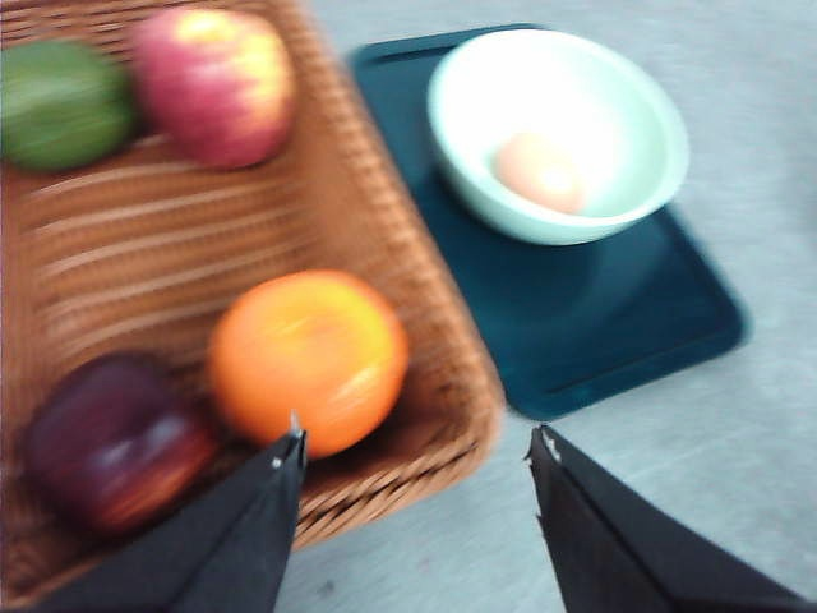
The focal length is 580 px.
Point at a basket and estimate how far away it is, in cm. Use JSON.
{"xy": [129, 249], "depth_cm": 29.2}
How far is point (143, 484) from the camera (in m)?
0.199
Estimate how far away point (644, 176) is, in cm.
33.4
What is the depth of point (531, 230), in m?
0.310
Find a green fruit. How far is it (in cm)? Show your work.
Pixel: (69, 109)
Opposite edges: (68, 41), (68, 167)
Apparent size = 167 - 41 = 126 px
Real size ~ 5.9 cm
Distance = focal length * real size / apparent size = 580 * 5.9 / 126 = 27.2 cm
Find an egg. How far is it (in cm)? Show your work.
Pixel: (531, 166)
Opposite edges: (499, 147), (584, 195)
Apparent size = sqrt((584 - 499)**2 + (195 - 147)**2) = 98 px
Real size ~ 6.1 cm
Distance = focal length * real size / apparent size = 580 * 6.1 / 98 = 36.1 cm
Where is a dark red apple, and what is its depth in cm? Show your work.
Pixel: (115, 443)
Opposite edges: (57, 387), (170, 501)
Apparent size = sqrt((170 - 57)**2 + (501 - 387)**2) = 161 px
Real size ~ 5.6 cm
Distance = focal length * real size / apparent size = 580 * 5.6 / 161 = 20.2 cm
